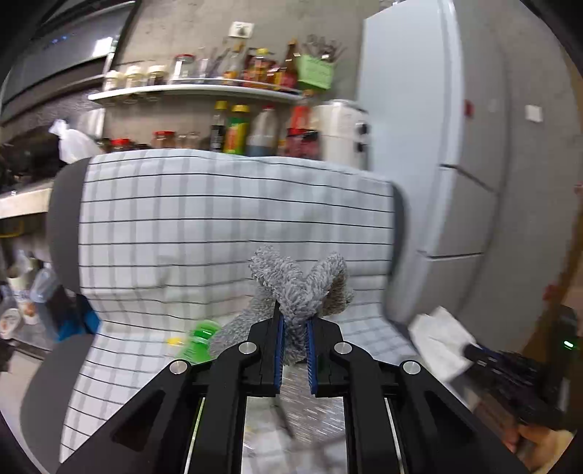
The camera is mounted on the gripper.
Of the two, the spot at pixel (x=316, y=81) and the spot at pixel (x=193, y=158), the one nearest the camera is the spot at pixel (x=193, y=158).
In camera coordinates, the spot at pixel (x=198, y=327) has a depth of 32 cm.
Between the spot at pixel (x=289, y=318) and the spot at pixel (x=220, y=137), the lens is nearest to the spot at pixel (x=289, y=318).
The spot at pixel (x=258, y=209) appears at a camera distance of 39 cm.
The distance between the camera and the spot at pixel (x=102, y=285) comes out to 29 cm.
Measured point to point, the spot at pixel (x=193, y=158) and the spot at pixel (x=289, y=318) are 36 cm apart.
